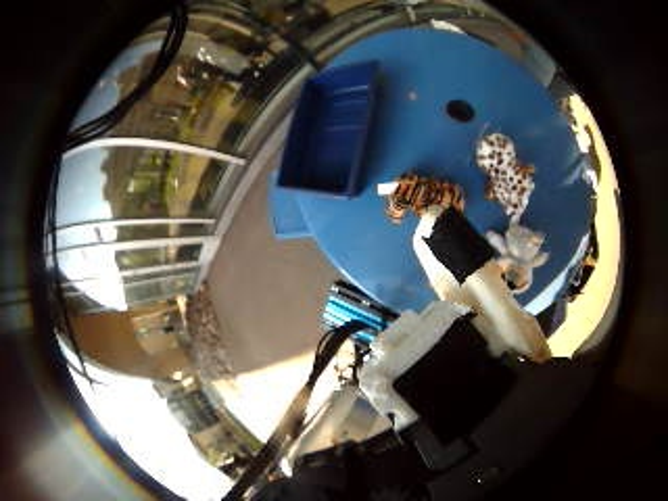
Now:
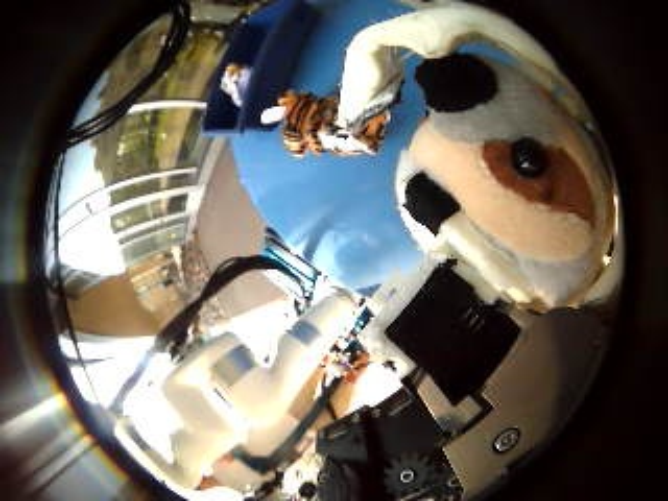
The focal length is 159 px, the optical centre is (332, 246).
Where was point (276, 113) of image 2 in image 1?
[391, 188]
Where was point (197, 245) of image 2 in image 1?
[207, 296]
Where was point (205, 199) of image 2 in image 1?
[220, 252]
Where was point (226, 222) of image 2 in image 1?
[243, 276]
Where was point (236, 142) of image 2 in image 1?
[307, 202]
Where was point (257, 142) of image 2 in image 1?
[337, 205]
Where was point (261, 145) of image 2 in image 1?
[343, 208]
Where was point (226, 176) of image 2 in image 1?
[245, 230]
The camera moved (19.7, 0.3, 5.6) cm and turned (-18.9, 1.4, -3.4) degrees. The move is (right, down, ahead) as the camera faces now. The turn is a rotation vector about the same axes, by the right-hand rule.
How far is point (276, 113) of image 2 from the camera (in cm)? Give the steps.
Same point in image 1: (391, 188)
Lens distortion: too large to triangulate
Depth ≈ 18.2 cm
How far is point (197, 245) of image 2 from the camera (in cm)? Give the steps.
Same point in image 1: (207, 296)
Lens distortion: too large to triangulate
Depth ≈ 333.0 cm
